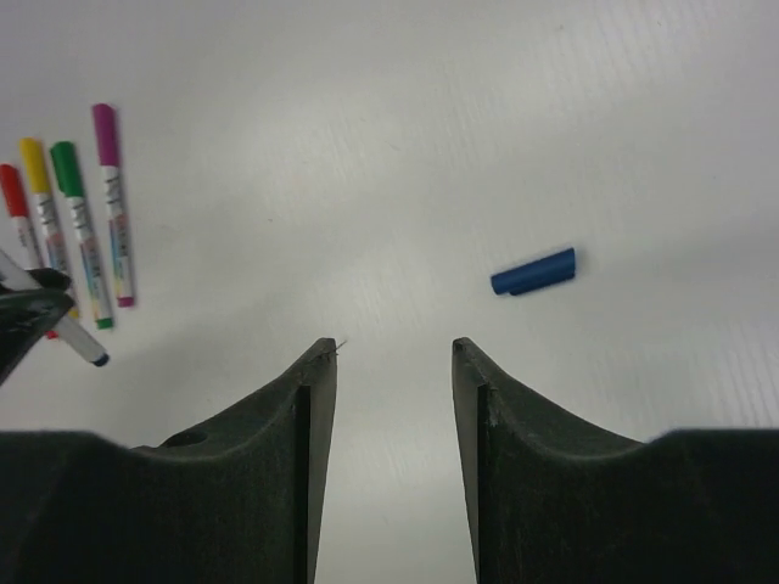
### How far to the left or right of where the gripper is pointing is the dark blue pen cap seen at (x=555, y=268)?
3.0 inches to the right, approximately.

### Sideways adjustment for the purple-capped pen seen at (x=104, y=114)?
Should be 7.9 inches to the left.

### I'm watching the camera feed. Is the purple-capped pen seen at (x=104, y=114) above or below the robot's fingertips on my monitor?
The purple-capped pen seen at (x=104, y=114) appears above the robot's fingertips in the picture.

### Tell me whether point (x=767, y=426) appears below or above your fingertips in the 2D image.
In the 2D image, point (x=767, y=426) is below the fingertips.

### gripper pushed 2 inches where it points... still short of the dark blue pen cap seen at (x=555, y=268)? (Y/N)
Y

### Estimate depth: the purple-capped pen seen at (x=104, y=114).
Around 12.8 inches.

